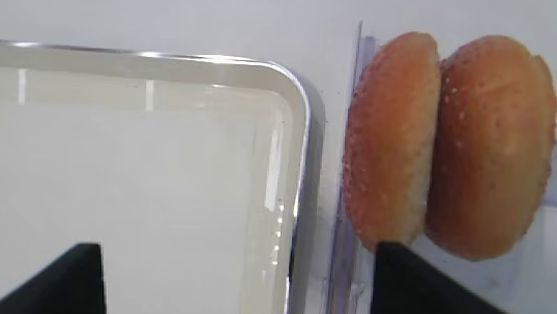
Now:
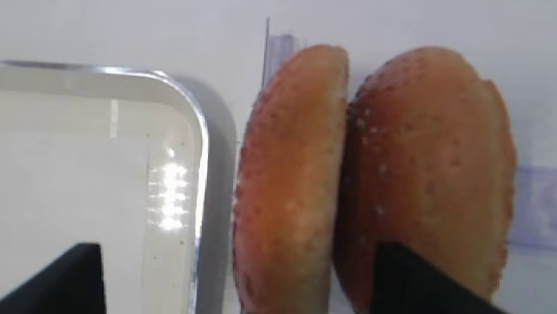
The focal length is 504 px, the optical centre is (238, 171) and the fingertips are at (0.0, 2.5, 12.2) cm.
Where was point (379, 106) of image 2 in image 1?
[457, 74]
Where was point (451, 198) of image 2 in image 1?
[513, 130]
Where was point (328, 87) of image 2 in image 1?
[426, 55]
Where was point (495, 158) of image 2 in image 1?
[543, 102]
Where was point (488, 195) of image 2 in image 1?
[538, 128]
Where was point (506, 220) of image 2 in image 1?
[550, 149]
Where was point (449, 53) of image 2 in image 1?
[508, 38]
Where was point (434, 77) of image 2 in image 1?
[498, 52]
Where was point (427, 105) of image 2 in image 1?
[494, 69]
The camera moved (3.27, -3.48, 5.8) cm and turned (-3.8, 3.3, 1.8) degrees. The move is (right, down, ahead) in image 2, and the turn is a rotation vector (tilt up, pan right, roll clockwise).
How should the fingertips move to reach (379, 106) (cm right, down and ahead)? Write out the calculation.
Match in image 1: (457, 74)
Lens distortion: small
Without the rotation = (457, 74) rotated by (3.8, -3.3, -1.8) degrees = (423, 35)
Parallax in y = 35 - 106 = -71 px
Pixels from centre = 35 - 171 = -136 px
Depth = (focal length · move down - pixels from centre · move ahead) / parallax = (504 · (-3.48) - (-136) · 5.8) / (-71) = (-1753.92 - (-788.8)) / (-71) = -965.12 / (-71) = 13.6 cm
Right of the camera = (x - centre x) · depth / focal length = (379 - 238) · 13.6 / 504 = 3.8 cm
Down from the camera = (y - centre y) · depth / focal length = (106 - 171) · 13.6 / 504 = -1.8 cm
From the fingertips = (right, down, depth) - fingertips = (3.8, -1.8, 13.6) - (0.0, 2.5, 12.2) = (3.8, -4.3, 1.4) cm
Between the fingers? no
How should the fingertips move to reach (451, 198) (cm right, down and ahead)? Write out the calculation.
Match in image 1: (513, 130)
Lens distortion: small
Without the rotation = (513, 130) rotated by (3.8, -3.3, -1.8) degrees = (477, 90)
Parallax in y = 90 - 198 = -108 px
Pixels from centre = 90 - 171 = -81 px
Depth = (focal length · move down - pixels from centre · move ahead) / parallax = (504 · (-3.48) - (-81) · 5.8) / (-108) = (-1753.92 - (-469.8)) / (-108) = -1284.12 / (-108) = 11.9 cm
Right of the camera = (x - centre x) · depth / focal length = (451 - 238) · 11.9 / 504 = 5.0 cm
Down from the camera = (y - centre y) · depth / focal length = (198 - 171) · 11.9 / 504 = 0.6 cm
From the fingertips = (right, down, depth) - fingertips = (5.0, 0.6, 11.9) - (0.0, 2.5, 12.2) = (5.0, -1.9, -0.3) cm
Between the fingers? no
